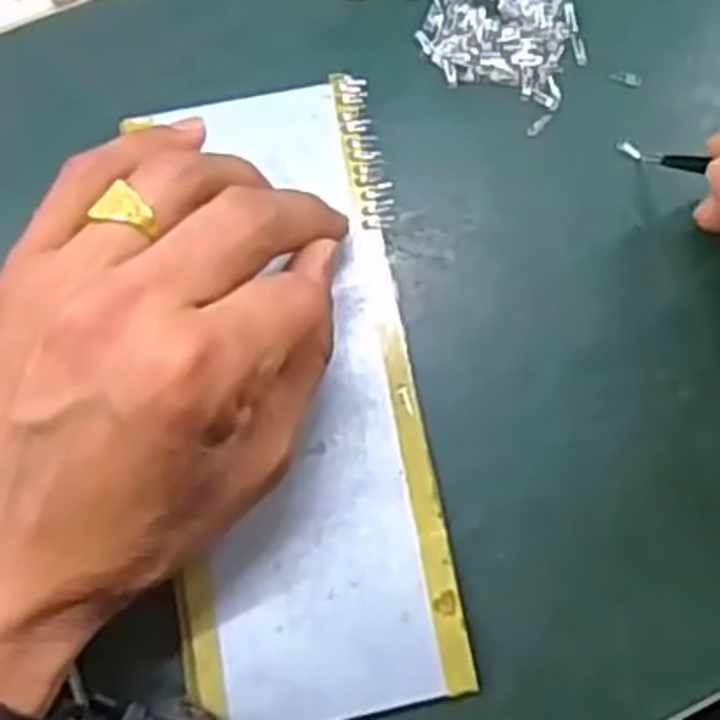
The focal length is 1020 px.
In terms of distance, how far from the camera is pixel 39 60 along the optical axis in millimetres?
356

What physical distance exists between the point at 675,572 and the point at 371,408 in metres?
0.107

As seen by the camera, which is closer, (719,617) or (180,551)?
(180,551)

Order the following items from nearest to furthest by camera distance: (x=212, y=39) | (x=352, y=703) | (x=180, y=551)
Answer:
1. (x=180, y=551)
2. (x=352, y=703)
3. (x=212, y=39)

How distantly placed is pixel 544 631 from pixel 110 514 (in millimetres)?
142

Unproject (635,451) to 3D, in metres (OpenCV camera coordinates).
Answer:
(0.088, 0.028, 0.330)

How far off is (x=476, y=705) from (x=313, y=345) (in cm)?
12.0

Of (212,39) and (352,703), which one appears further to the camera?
(212,39)

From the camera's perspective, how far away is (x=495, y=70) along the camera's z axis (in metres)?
0.354

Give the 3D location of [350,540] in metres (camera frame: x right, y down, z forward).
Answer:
(-0.003, 0.054, 0.328)

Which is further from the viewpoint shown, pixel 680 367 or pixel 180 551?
pixel 680 367

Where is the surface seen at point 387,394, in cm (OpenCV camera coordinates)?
(0.9, 1.0, 33.5)

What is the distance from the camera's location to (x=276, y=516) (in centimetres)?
32.9

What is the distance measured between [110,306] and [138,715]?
0.375ft

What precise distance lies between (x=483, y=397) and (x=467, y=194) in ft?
0.231

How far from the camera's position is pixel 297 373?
28.9 cm

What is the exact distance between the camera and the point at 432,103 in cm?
35.2

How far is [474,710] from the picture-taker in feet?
1.062

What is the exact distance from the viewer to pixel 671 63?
35.5cm

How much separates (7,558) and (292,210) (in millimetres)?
114

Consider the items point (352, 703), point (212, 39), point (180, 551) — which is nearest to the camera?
point (180, 551)

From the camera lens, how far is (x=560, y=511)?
33.1 centimetres

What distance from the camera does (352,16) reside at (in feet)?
1.180
